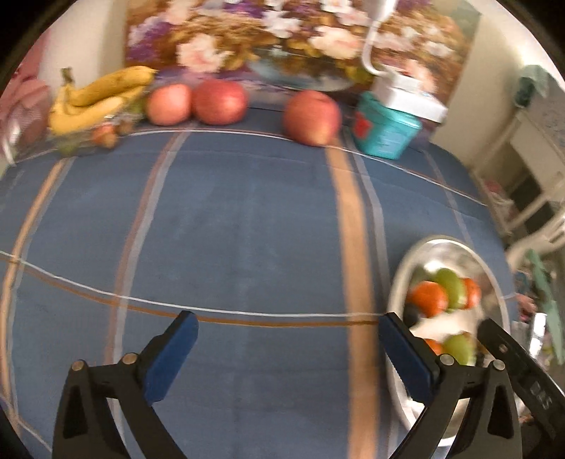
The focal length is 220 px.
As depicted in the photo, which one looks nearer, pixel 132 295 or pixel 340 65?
pixel 132 295

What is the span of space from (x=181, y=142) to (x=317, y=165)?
174 millimetres

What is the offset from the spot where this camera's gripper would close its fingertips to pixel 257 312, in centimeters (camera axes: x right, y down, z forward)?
(-2.1, 1.5, 2.9)

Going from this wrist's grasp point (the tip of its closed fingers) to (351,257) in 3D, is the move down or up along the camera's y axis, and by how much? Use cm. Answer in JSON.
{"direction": "up", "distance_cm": 2.6}

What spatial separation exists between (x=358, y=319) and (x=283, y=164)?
18.0cm

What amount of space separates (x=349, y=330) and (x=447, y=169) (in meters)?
0.43

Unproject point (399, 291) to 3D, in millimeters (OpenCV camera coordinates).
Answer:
(92, 35, 156)

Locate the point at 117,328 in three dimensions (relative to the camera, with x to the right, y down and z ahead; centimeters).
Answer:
(-13.5, 6.5, 12.7)

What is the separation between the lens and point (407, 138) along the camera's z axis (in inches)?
10.35

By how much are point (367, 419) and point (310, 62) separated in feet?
1.44

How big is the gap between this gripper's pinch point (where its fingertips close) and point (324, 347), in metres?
0.06

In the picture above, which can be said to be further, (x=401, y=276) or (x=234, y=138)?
(x=234, y=138)

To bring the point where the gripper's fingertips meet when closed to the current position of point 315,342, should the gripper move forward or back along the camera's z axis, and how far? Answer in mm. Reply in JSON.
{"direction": "forward", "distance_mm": 26}

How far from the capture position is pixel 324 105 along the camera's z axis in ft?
0.74

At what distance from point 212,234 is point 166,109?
0.21m

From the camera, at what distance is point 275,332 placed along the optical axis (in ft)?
0.51

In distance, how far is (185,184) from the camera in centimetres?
20.0

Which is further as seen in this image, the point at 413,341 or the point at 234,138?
the point at 234,138

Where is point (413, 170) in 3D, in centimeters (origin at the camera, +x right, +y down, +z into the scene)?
(21.6, -13.1, 30.5)

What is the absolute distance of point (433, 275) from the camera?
19.9 cm

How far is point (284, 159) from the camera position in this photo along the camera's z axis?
0.791ft

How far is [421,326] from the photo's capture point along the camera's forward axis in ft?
0.59

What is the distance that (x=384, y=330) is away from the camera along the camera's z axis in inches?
3.73

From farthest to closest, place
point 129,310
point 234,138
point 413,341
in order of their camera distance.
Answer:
1. point 234,138
2. point 129,310
3. point 413,341

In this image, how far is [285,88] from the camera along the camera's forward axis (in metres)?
0.28

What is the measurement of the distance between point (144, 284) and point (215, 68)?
0.32 m

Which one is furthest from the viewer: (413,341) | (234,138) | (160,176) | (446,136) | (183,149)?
(446,136)
